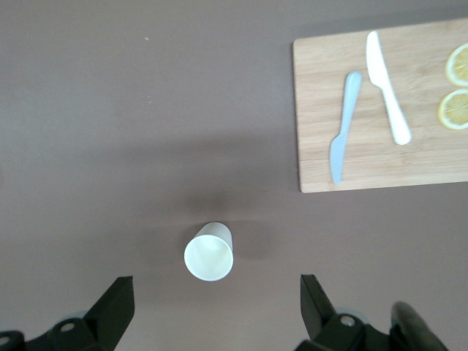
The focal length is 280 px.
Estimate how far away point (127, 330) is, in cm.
57.1
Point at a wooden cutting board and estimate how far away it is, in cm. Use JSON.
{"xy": [417, 50], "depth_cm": 42.1}
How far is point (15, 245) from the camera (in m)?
0.547
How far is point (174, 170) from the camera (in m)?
0.493
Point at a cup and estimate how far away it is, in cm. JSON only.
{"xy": [208, 256], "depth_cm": 47.8}
